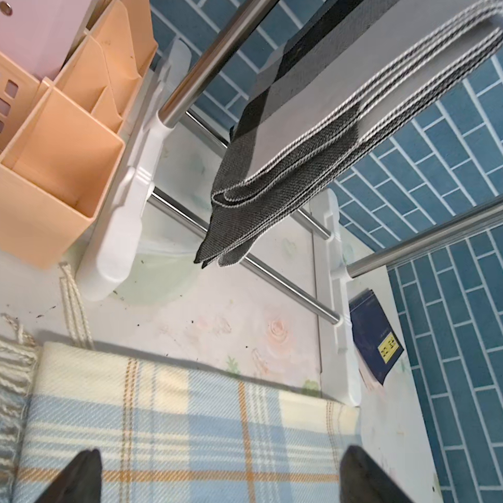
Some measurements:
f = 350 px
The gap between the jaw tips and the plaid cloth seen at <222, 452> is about 262 millimeters.
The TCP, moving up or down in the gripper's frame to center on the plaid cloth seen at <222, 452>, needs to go 214 millimeters down.
